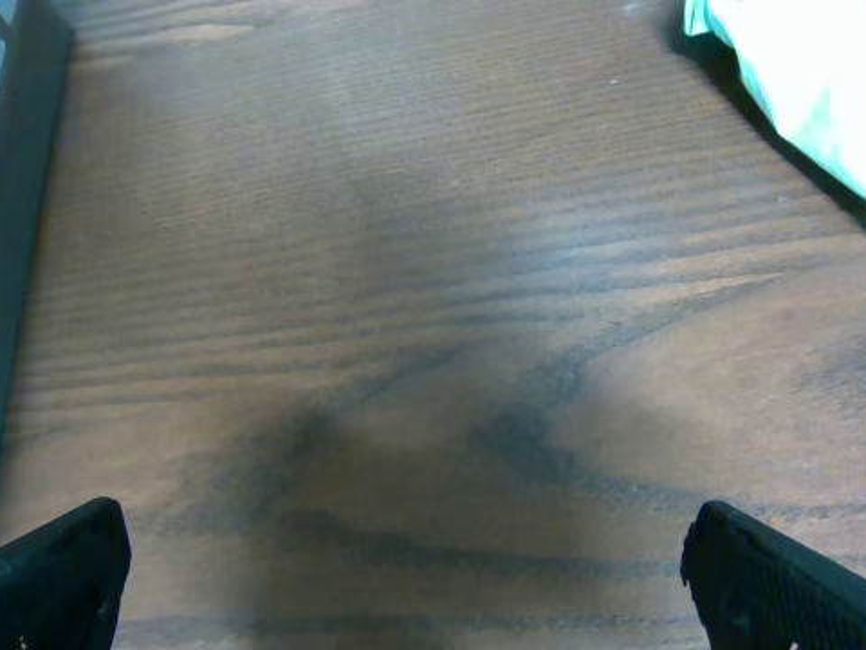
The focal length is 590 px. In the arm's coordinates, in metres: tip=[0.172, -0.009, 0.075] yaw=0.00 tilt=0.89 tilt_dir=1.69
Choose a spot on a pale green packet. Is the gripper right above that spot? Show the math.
Pale green packet: at (856, 64)
Going straight down, the gripper lands at: (438, 558)
Offset right in the picture ≈ 0.135 m
Offset up in the picture ≈ 0.142 m
Picture right, in the arm's axes = (cos(yaw), sin(yaw)) = (cos(0.00), sin(0.00)) = (1.000, 0.000)
Picture up, in the arm's axes = (-sin(yaw), cos(yaw)) = (0.000, 1.000)
Move = offset right · picture right + offset up · picture up = 0.135 · (1.000, 0.000) + 0.142 · (0.000, 1.000) = (0.135, 0.142) m
New position = tip + move = (0.172, -0.009) + (0.135, 0.142) = (0.307, 0.133) m
Distance to move = √(0.135² + 0.142²) = 0.196 m
Lined up (within 0.02 m)? 0.196 ≥ 0.02, so no
